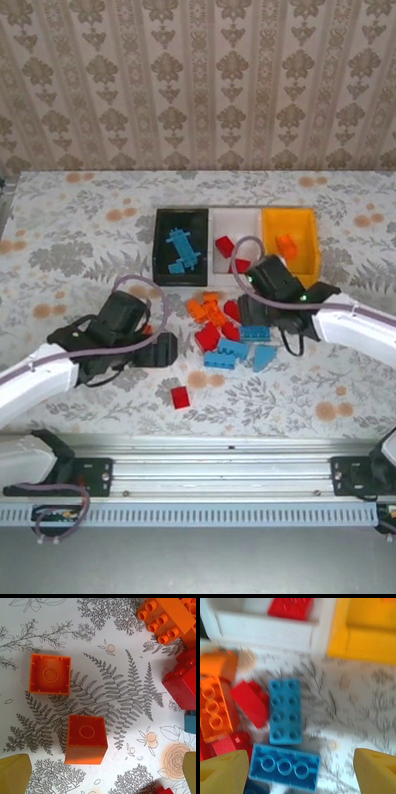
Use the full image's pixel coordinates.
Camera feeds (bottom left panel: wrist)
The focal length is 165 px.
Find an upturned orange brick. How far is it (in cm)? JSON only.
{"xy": [87, 738], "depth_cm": 13.2}
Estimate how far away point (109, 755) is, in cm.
16.1
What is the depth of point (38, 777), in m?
0.145
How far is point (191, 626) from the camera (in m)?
0.150
